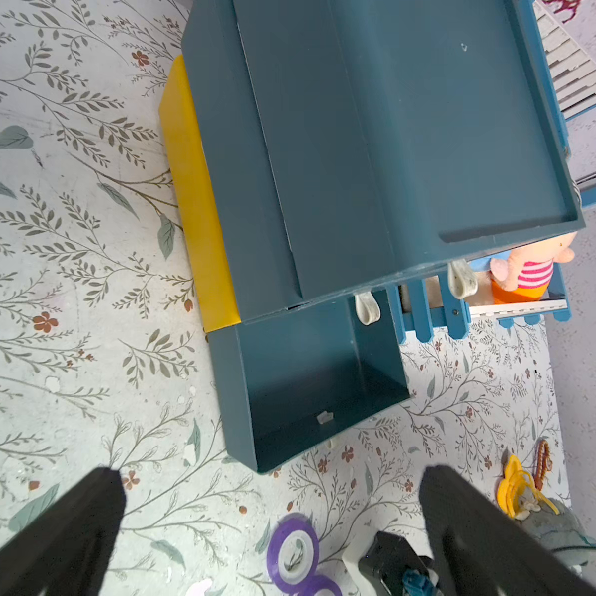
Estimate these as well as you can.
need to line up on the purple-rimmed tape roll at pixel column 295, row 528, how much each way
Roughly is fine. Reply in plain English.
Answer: Correction is 0.01 metres to the right and 0.24 metres down.
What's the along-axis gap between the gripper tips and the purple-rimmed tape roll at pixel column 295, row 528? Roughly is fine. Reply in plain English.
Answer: Close to 0.12 metres.
